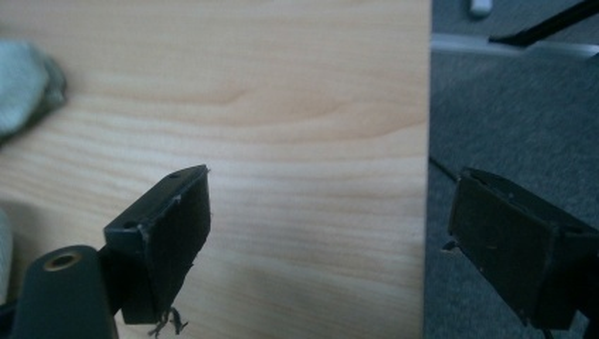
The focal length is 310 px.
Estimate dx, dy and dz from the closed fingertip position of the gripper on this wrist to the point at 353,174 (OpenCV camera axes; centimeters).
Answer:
(1.5, -0.6, 2.1)

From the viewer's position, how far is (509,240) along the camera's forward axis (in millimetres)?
72

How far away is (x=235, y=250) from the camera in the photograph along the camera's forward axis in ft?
0.39

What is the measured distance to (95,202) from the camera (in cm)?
13.4

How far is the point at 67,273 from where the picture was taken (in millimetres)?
58

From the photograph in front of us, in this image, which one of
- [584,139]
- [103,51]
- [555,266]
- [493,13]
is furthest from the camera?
[493,13]

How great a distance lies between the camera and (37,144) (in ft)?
0.51

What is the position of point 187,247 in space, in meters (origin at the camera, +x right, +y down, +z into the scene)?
(-0.030, 0.021, 0.082)

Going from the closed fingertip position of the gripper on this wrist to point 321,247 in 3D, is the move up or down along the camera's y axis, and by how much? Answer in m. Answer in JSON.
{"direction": "down", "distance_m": 0.021}

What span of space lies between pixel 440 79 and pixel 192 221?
3.731ft

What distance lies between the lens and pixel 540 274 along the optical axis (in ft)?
0.21

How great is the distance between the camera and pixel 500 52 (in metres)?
1.09

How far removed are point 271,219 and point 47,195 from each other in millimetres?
104

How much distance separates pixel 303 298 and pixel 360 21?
0.560 feet

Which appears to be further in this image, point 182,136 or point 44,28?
point 44,28

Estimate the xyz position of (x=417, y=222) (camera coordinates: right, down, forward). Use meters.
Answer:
(0.047, 0.020, 0.120)

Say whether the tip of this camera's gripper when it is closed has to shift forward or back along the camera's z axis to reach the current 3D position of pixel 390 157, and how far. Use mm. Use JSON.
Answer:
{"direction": "forward", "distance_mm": 25}

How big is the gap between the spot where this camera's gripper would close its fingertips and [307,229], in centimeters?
1.8

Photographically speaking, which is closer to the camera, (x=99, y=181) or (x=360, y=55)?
(x=99, y=181)

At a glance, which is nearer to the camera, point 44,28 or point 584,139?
point 44,28

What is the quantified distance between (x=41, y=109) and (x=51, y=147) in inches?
1.06

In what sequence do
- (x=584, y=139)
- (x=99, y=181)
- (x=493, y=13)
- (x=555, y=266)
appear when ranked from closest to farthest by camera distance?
(x=555, y=266)
(x=99, y=181)
(x=584, y=139)
(x=493, y=13)

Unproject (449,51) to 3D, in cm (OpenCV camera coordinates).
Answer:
(55.7, -43.6, 111.8)

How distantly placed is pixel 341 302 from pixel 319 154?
63mm

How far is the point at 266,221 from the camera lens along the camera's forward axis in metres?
0.12

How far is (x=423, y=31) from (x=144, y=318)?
201 mm

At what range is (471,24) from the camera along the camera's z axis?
1192mm
